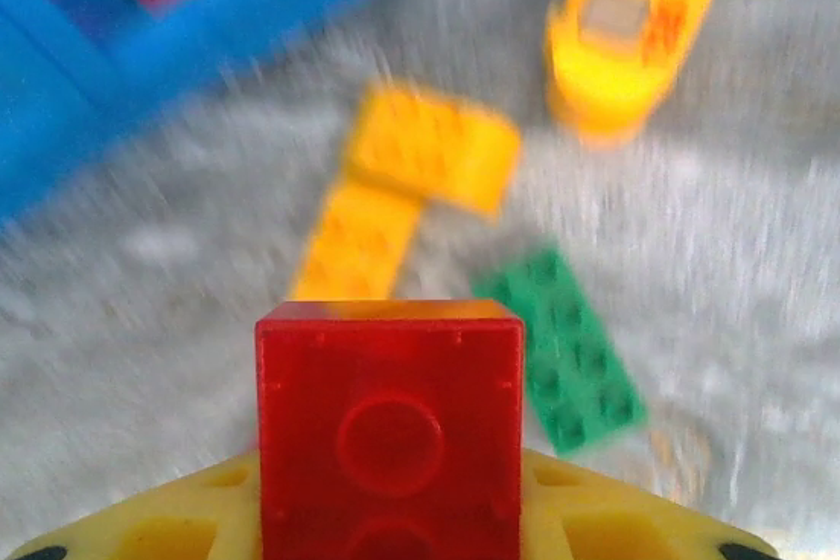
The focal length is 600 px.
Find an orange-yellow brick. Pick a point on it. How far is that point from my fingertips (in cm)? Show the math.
Where the fingertips would meet: pixel (387, 485), depth ≈ 9.3 cm
Orange-yellow brick: pixel (426, 145), depth ≈ 20.6 cm
Ahead = object depth - fingertip depth = 20.6 - 9.3 = 11.3 cm
Right of the fingertips ≈ 1.5 cm
Down from the fingertips ≈ -7.5 cm
Distance = √(ahead² + right² + down²) = √(11.3² + 1.5² + (-7.5)²) = 13.6 cm
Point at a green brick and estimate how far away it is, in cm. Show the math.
Pixel: (582, 393)
Opposite edges: (514, 263), (604, 437)
Span in pixels = √((604 - 514)² + (437 - 263)²) = 196 px
Actual span ≈ 6.2 cm
Distance from the camera = focal length · actual span / span in pixels = 600 · 6.2 / 196 = 19.0 cm
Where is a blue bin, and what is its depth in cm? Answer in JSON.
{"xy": [25, 58], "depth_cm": 17.6}
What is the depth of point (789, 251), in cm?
19.9
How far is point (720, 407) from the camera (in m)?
0.197
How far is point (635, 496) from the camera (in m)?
0.071
